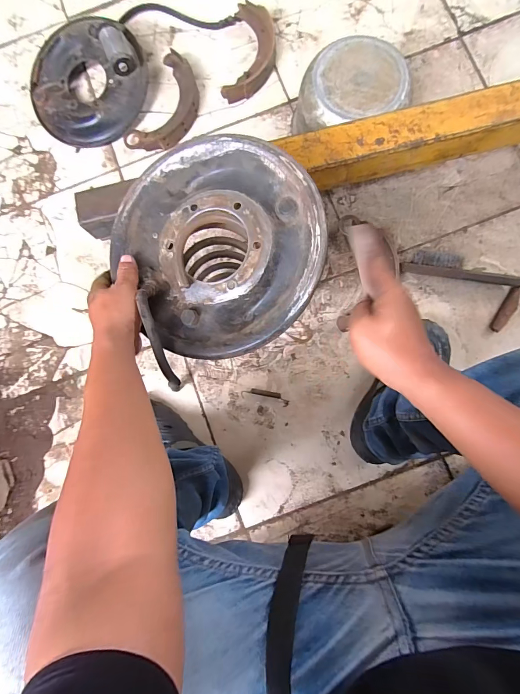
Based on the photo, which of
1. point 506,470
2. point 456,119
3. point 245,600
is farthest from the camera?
point 456,119

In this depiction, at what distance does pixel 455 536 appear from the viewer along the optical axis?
309 millimetres

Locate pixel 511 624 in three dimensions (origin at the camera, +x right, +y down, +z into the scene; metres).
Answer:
(0.201, 0.222, 0.278)

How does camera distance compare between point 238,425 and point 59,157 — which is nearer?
point 238,425

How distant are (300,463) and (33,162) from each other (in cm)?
87.6

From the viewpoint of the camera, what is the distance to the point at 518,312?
2.253ft

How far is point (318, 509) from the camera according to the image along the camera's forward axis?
668 mm

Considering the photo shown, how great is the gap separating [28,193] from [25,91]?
0.239 metres

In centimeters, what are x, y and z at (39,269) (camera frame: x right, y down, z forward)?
(-47.8, -16.9, 75.2)

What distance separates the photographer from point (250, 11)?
2.435 ft

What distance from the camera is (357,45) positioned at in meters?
0.620

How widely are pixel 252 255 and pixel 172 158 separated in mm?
163

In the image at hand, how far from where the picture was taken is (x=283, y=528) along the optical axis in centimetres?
66.7

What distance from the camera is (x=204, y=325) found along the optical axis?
1.395ft

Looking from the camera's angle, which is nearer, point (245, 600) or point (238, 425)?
point (245, 600)

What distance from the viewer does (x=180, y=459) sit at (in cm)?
51.9

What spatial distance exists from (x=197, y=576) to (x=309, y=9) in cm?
105.5

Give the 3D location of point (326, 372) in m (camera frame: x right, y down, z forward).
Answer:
(0.134, 0.051, 0.694)

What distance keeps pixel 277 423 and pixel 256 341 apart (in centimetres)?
33.0

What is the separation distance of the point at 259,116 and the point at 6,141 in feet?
1.862

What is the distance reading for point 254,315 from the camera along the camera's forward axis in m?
0.431

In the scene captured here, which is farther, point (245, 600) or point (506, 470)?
point (245, 600)

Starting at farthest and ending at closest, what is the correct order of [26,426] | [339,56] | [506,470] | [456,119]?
1. [26,426]
2. [339,56]
3. [456,119]
4. [506,470]
